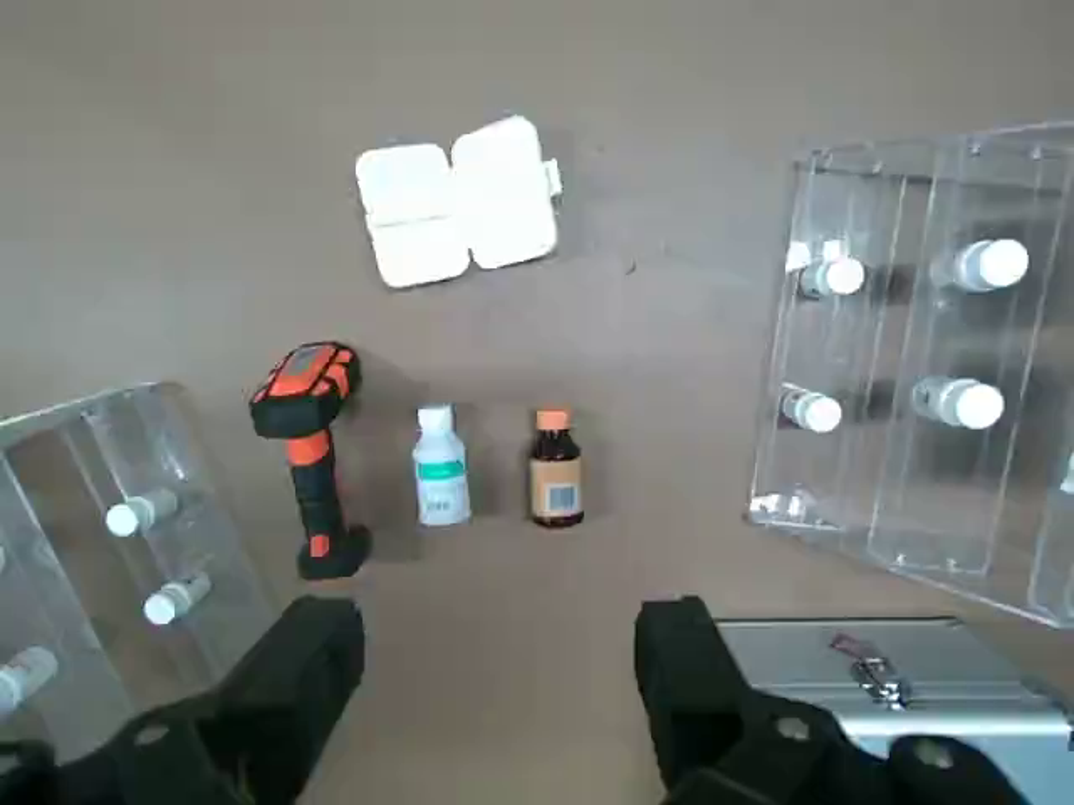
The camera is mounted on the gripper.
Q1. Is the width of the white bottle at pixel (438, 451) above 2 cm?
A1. yes

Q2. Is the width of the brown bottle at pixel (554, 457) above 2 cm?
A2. yes

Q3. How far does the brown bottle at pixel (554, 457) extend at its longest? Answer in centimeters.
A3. approx. 9.8 cm

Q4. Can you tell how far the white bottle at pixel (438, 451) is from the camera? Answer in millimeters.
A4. approx. 539 mm

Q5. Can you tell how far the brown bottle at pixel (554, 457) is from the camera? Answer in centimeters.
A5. approx. 53.7 cm

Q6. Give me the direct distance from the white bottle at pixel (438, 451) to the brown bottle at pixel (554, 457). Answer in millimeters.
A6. approx. 96 mm

